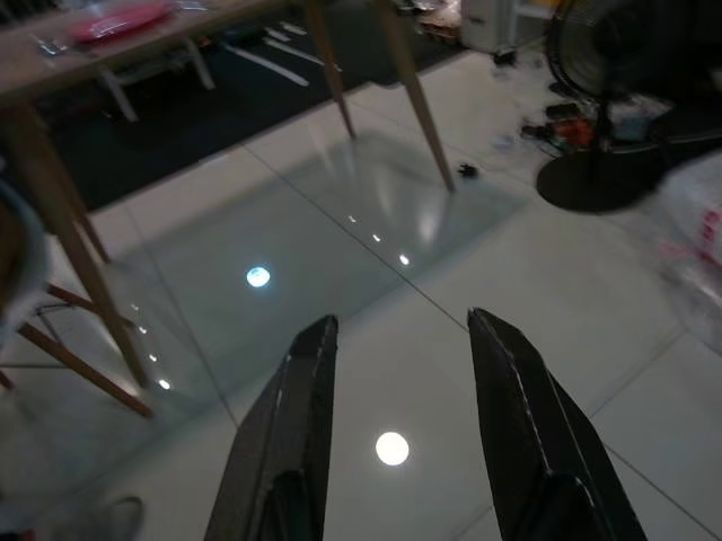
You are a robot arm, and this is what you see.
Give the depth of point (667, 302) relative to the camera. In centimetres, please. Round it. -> ~104 cm.
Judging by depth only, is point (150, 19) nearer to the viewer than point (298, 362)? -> No.
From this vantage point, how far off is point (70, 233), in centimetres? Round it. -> ~93 cm.
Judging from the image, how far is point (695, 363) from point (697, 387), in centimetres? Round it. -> ~6 cm.
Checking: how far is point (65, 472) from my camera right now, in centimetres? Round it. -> ~98 cm.
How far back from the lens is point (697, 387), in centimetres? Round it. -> ~90 cm.
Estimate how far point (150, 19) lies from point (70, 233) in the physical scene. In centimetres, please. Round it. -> ~45 cm.
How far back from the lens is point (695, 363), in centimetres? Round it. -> ~93 cm.
